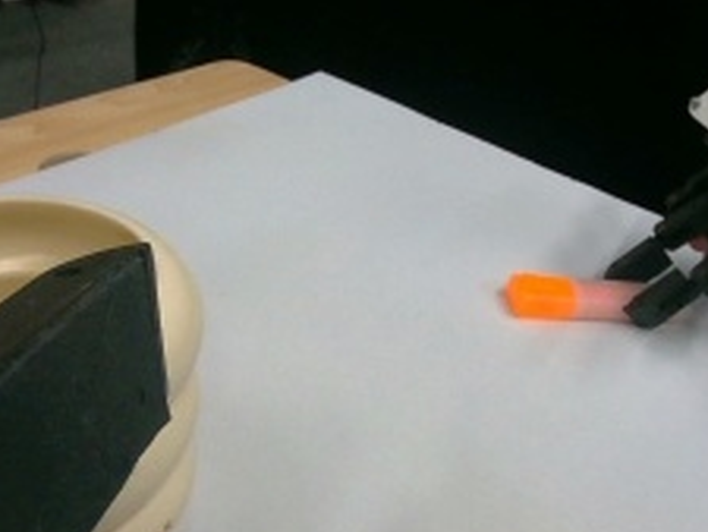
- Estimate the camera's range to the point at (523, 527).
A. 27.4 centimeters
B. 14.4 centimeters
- A
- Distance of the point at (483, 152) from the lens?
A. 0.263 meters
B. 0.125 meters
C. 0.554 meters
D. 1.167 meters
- C
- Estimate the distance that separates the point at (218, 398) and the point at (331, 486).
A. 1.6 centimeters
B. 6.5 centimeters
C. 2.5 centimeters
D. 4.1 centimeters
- B
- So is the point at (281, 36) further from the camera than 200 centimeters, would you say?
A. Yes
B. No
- B
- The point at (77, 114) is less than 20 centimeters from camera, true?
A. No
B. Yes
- A
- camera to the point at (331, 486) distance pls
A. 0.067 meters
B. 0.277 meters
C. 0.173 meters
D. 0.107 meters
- B
